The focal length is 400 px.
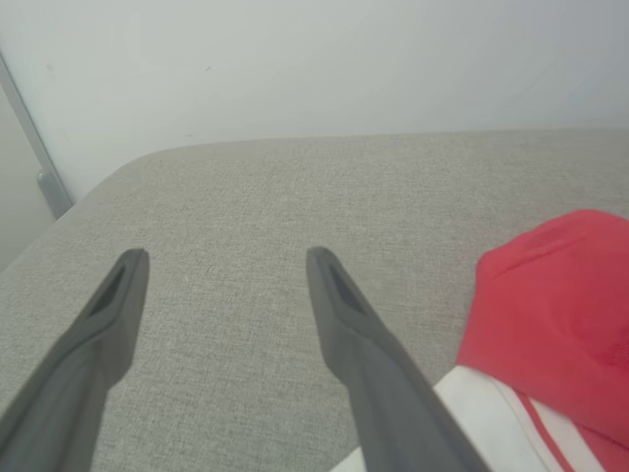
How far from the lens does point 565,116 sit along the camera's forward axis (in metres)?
0.593

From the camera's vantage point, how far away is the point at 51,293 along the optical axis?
0.273 metres

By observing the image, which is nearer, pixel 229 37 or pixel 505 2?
pixel 505 2

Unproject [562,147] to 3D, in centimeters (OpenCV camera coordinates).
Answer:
(20.9, -7.5, 37.8)

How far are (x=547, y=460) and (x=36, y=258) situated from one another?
0.377 m

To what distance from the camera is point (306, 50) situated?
57.8 cm

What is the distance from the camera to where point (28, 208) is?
713 mm

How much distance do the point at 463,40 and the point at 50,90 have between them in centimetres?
68.7

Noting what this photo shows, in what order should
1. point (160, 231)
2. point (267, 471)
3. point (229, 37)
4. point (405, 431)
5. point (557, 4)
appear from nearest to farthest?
point (405, 431), point (267, 471), point (160, 231), point (557, 4), point (229, 37)

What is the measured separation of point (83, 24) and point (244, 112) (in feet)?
0.977

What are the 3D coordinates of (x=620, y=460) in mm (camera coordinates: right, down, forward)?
(114, 84, 165)

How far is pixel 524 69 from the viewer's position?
56.4 centimetres

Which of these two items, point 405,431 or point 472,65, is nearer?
point 405,431

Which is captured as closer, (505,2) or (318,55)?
(505,2)

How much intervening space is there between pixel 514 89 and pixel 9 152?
0.839 meters

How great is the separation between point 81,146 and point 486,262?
2.554 ft

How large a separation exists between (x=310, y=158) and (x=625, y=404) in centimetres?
29.9

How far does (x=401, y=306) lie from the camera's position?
0.235m

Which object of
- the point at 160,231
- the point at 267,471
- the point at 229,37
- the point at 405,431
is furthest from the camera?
the point at 229,37

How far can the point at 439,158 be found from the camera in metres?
0.378

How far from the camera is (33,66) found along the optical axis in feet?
2.086

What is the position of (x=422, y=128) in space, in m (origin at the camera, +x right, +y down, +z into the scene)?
(0.155, -0.159, 0.627)

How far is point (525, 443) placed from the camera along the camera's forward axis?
0.582 feet
